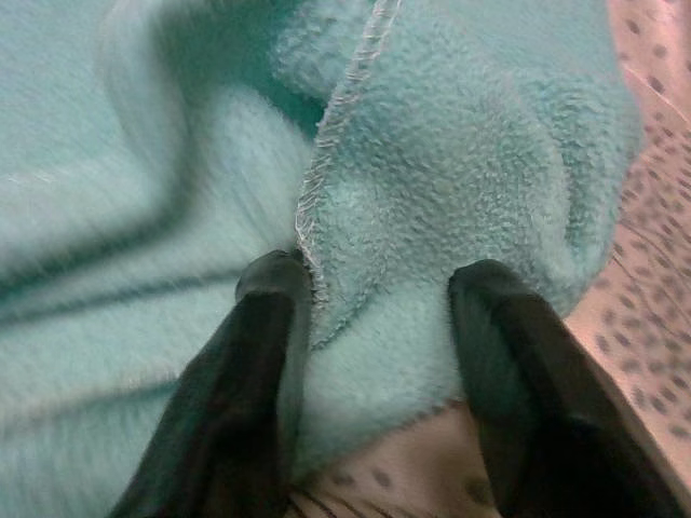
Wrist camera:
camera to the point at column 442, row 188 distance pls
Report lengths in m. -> 0.093 metres
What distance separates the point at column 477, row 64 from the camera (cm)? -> 8.8 centimetres
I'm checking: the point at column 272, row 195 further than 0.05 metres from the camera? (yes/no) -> yes
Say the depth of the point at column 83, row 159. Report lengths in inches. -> 3.4 inches
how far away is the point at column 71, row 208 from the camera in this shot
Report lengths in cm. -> 7.9 centimetres
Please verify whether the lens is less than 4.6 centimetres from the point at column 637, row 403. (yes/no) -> no
